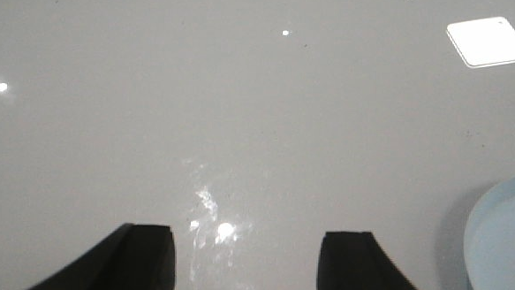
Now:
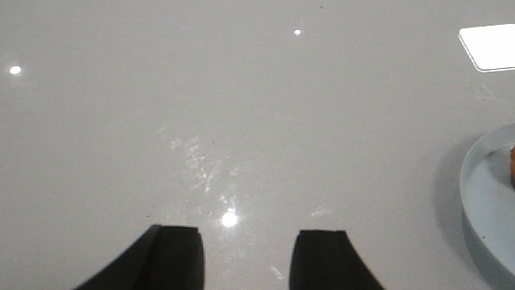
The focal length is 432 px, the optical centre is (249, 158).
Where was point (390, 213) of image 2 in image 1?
hidden
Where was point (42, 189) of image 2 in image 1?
[13, 272]
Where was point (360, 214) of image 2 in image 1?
hidden
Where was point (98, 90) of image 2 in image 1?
[72, 150]
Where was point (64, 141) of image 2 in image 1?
[36, 213]
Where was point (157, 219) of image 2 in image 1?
out of view
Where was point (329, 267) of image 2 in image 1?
on the gripper
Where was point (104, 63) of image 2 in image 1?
[78, 118]
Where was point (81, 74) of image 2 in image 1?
[54, 132]
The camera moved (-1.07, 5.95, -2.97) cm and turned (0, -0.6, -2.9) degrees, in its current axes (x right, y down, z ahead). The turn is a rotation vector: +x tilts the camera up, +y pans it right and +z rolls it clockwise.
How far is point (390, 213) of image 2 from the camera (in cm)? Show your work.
Same point in image 1: hidden, so can't triangulate
Depth ≈ 37.0 cm
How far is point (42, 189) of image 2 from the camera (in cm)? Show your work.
Same point in image 1: (13, 272)
Lens distortion: small
Corrected for the turn = (13, 272) rotated by (0, 0.6, 2.9) degrees = (13, 259)
Parallax in y = 259 - 189 = 70 px
Pixels from centre = 259 - 158 = 101 px
Depth = (focal length * move down - pixels from centre * move ahead) / parallax = (432 * 5.95 - 101 * (-2.97)) / 70 = (2570.4 - (-299.97)) / 70 = 2870.37 / 70 = 41.0 cm
